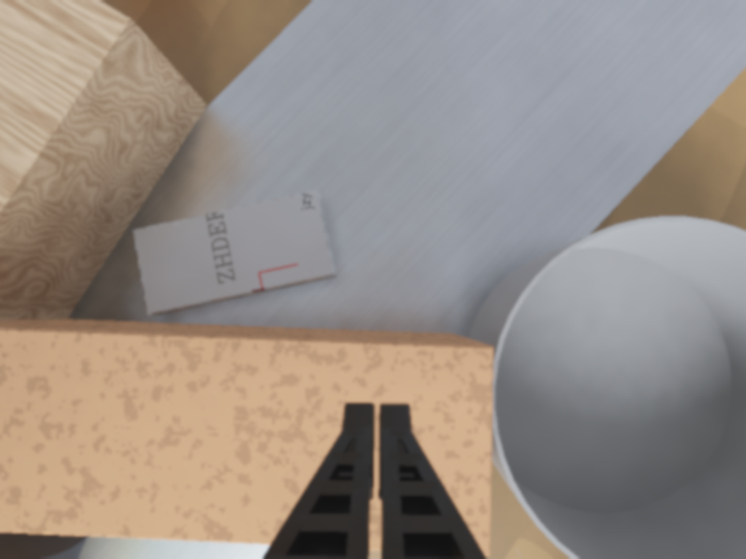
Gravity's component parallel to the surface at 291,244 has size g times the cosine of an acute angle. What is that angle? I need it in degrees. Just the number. 90
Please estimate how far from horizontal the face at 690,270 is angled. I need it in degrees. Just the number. 89
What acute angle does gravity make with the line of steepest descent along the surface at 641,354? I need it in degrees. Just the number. 90
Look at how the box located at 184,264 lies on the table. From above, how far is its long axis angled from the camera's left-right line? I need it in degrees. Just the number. 12
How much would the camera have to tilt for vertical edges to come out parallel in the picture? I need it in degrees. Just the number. 85
